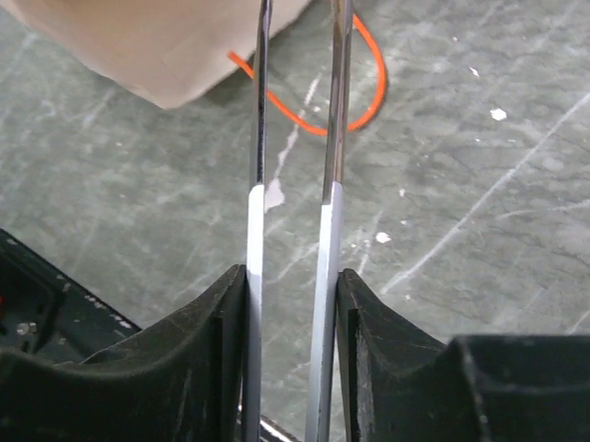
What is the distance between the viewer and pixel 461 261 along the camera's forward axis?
0.775ft

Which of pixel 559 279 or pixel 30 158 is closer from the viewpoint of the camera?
pixel 559 279

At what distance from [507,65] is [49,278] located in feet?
1.240

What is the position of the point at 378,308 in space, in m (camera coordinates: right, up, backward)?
(0.020, -0.021, -0.101)

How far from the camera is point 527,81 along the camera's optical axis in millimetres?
234

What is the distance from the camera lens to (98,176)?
1.203 ft

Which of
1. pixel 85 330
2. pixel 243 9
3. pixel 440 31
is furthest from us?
pixel 85 330

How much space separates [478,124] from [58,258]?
1.125 feet

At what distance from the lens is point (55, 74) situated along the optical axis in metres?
0.409

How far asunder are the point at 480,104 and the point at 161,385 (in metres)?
0.238

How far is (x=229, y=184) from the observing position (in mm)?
309

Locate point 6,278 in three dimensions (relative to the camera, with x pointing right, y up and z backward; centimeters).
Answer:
(-25.0, -5.0, -38.3)

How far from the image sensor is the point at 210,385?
0.088m

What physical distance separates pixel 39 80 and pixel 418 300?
400mm

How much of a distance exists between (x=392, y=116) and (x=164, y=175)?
177 mm

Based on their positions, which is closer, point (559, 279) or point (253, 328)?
point (253, 328)

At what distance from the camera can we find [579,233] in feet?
0.701

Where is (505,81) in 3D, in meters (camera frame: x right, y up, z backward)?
(0.118, 0.078, -0.239)

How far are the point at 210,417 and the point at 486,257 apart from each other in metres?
0.188

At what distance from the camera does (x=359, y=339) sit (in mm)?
85

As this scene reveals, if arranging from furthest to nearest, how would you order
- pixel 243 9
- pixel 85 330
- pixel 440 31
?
1. pixel 85 330
2. pixel 243 9
3. pixel 440 31

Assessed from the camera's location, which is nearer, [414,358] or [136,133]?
[414,358]

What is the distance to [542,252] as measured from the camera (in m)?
0.220
